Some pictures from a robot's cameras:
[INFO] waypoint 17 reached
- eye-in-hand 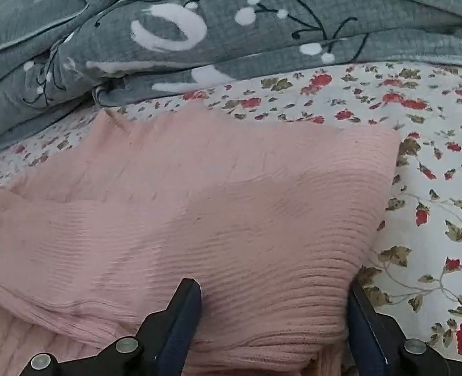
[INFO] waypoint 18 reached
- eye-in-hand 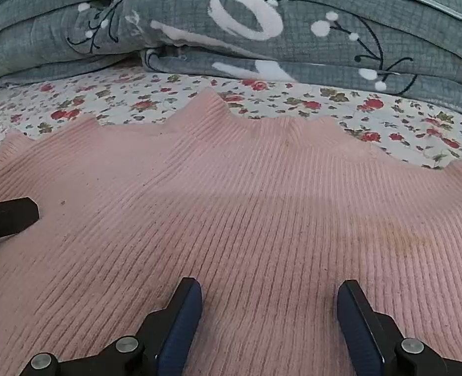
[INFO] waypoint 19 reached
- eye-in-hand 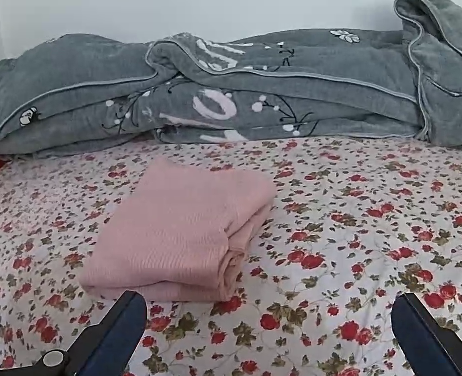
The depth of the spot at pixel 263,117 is 64.0 centimeters.
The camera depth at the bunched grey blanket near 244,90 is 64.3 centimeters.
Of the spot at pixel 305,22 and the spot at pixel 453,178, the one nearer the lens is the spot at pixel 453,178.
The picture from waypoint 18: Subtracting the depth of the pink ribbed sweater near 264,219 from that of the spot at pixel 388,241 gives -2.2 centimeters.
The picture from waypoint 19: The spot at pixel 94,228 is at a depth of 44.9 centimeters.
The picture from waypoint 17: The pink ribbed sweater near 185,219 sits 16.2 centimeters from the camera.
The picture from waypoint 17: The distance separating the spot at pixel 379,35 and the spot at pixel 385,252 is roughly 26.1 centimeters.
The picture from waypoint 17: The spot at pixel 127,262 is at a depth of 14.5 centimeters.
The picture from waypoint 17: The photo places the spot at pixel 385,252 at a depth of 12.4 centimeters.
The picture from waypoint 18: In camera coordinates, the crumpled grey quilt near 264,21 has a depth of 33.1 centimeters.
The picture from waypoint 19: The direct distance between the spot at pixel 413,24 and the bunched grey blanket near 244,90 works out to 44.8 centimeters.
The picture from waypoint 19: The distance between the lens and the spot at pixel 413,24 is 56.5 centimeters.
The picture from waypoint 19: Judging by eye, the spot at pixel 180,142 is 69.8 centimeters from the camera.
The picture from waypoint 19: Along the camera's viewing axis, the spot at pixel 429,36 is 53.4 centimeters out.
